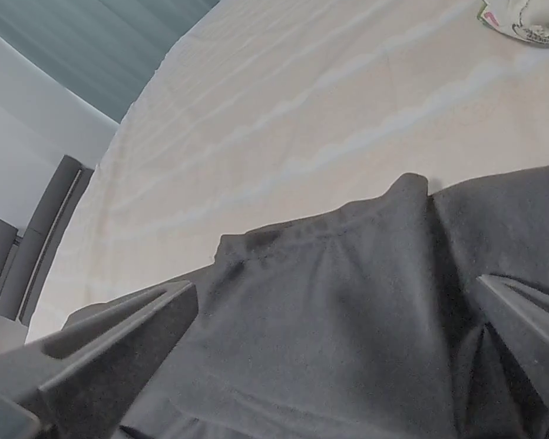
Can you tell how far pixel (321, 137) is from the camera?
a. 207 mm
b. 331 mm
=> a
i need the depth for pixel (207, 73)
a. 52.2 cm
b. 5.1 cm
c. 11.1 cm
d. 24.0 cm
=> a
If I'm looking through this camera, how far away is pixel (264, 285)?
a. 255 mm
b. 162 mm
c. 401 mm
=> b
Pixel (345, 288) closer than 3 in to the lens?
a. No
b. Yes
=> a
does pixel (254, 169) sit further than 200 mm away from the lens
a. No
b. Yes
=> b
